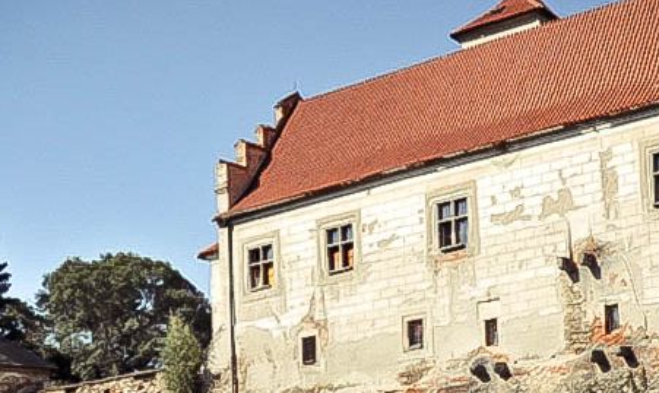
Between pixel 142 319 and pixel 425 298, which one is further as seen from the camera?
pixel 142 319

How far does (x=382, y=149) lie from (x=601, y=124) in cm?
628

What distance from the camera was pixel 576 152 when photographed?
104 feet

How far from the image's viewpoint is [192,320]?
65.4 metres

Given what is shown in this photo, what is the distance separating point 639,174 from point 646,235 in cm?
122

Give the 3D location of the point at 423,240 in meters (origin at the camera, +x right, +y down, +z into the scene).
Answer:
(2.00, 0.94, 34.18)

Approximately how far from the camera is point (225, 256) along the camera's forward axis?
38.3 m

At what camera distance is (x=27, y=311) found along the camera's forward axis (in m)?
67.7

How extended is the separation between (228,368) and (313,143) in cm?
580

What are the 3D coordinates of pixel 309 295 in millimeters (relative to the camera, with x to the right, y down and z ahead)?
(-464, 2255, 36251)

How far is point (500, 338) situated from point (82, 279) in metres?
36.6

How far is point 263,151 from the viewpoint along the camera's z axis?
39683 millimetres

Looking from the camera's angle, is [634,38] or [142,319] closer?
[634,38]

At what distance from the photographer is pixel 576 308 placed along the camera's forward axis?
103 feet

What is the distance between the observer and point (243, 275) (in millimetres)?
37874

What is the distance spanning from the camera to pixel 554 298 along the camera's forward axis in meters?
31.6

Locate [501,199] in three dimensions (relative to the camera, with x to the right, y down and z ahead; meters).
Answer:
(3.56, 0.06, 32.93)

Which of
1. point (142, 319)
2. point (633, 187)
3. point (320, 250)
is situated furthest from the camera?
point (142, 319)

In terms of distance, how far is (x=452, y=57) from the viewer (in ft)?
124

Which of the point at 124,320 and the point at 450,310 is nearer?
the point at 450,310

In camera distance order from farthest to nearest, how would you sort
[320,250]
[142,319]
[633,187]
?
1. [142,319]
2. [320,250]
3. [633,187]

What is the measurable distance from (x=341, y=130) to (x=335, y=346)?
5749mm

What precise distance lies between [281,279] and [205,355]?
319 centimetres
